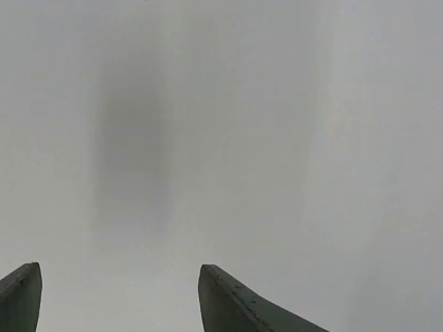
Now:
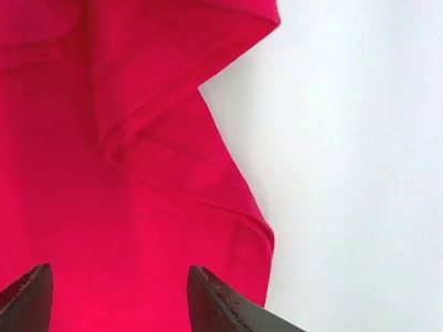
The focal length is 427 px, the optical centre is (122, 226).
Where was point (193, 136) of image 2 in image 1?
out of view
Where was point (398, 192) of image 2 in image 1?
out of view
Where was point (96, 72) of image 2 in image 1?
out of view
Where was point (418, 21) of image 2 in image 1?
out of view
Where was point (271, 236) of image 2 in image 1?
out of view
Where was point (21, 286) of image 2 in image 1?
on the gripper
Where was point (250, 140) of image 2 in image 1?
out of view
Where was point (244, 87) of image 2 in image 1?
out of view
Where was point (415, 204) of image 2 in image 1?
out of view
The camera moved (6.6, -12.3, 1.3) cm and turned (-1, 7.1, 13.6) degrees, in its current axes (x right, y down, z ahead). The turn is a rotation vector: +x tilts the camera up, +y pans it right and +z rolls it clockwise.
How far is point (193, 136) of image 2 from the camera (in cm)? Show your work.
Same point in image 1: out of view, so can't triangulate
Estimated depth ≈ 20.0 cm
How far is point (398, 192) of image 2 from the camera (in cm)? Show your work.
Same point in image 1: out of view, so can't triangulate
Estimated depth ≈ 22.2 cm
